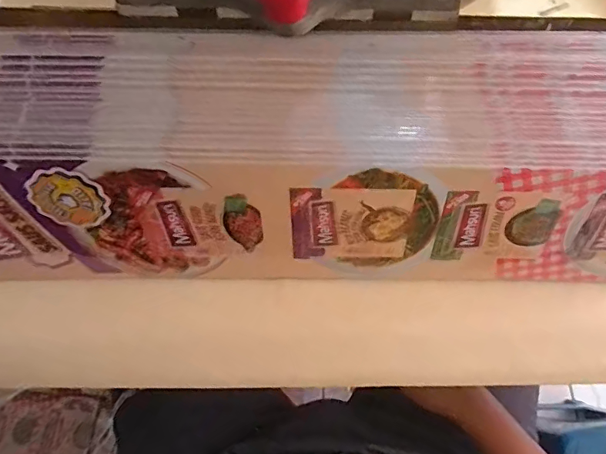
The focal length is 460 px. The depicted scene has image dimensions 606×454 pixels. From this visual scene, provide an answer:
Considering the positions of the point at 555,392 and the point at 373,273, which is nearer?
the point at 373,273

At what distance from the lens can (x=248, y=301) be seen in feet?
1.32

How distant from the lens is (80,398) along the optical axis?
37.57 inches

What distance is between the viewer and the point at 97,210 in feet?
1.10

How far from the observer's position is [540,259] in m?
0.36

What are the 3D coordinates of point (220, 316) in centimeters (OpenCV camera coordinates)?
(-7.0, 7.6, 41.2)

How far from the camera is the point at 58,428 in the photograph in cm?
93.1

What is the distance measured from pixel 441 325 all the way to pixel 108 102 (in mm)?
306

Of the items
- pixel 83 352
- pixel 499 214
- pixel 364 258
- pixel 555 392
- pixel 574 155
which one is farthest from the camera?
pixel 555 392

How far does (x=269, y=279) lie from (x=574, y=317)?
256 mm

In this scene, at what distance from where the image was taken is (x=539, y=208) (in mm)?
314

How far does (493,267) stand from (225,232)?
0.713 feet

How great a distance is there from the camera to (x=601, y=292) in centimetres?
37.4

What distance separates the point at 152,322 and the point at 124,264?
0.07 metres

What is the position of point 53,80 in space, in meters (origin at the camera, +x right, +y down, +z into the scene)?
(-0.171, -0.102, 0.325)

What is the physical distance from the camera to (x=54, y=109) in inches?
12.54

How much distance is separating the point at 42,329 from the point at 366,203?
307 mm

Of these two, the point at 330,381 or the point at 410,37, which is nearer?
the point at 410,37

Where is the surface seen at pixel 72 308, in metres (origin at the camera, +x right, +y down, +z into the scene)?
(-0.201, 0.070, 0.431)

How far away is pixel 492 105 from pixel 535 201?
7.4cm

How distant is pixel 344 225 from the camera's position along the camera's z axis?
1.111ft

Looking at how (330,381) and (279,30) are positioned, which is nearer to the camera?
(279,30)

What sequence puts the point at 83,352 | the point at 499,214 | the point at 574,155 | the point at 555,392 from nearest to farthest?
the point at 574,155 < the point at 499,214 < the point at 83,352 < the point at 555,392
